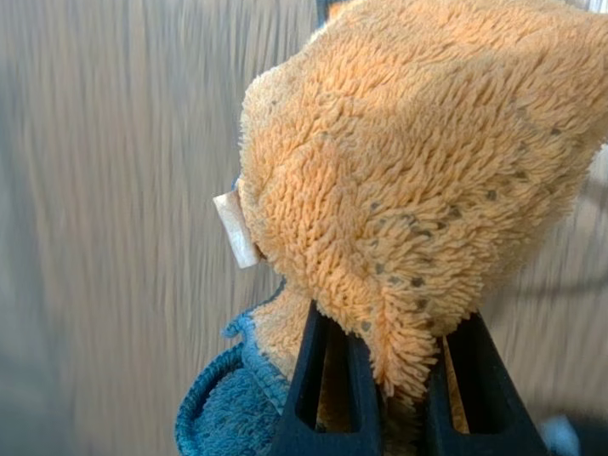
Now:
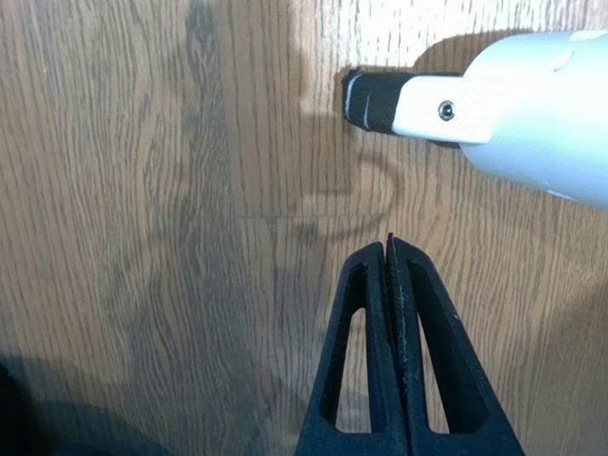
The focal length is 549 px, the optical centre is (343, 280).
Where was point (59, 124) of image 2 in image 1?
[196, 369]
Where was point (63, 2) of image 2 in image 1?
[216, 264]
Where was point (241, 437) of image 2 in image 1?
out of view
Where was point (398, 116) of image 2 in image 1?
out of view
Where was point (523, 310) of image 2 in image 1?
out of view
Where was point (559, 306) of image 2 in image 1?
out of view
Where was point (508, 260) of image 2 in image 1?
out of view
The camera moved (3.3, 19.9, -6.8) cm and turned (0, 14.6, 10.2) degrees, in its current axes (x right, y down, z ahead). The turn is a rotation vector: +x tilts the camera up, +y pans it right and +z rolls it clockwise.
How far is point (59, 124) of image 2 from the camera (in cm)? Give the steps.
Same point in image 1: (196, 369)
Lens distortion: small
With the camera's turn undone = (196, 369) rotated by (0, -14.6, -10.2) degrees = (53, 419)
Parallax in y = 419 - 124 = 295 px
Pixels from centre = 419 - 280 = 139 px
Depth = (focal length · move down - pixels from centre · move ahead) / parallax = (549 · 19.9 - 139 · (-6.8)) / 295 = (10925.1 - (-945.2)) / 295 = 11870.3 / 295 = 40.2 cm
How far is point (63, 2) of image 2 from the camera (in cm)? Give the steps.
Same point in image 1: (216, 264)
Lens distortion: small
With the camera's turn undone = (216, 264) rotated by (0, -14.6, -10.2) degrees = (56, 301)
Parallax in y = 301 - 2 = 299 px
Pixels from centre = 301 - 280 = 21 px
Depth = (focal length · move down - pixels from centre · move ahead) / parallax = (549 · 19.9 - 21 · (-6.8)) / 299 = (10925.1 - (-142.8)) / 299 = 11067.9 / 299 = 37.0 cm
